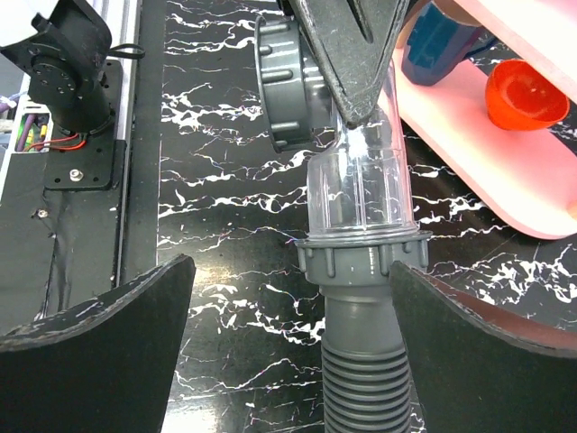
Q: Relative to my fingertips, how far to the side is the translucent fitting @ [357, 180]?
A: Right by 3.2 centimetres
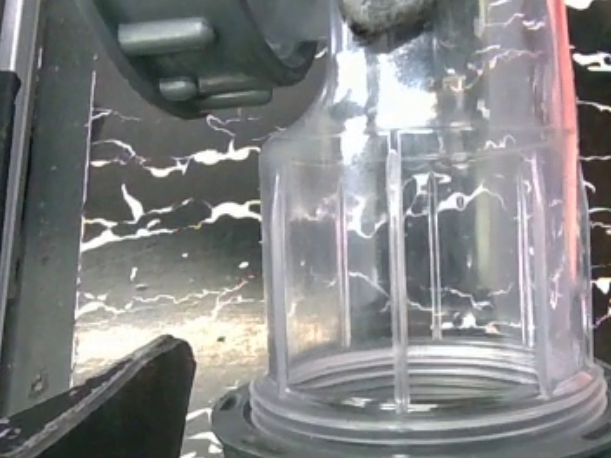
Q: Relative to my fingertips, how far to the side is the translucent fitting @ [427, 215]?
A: Right by 0.8 centimetres
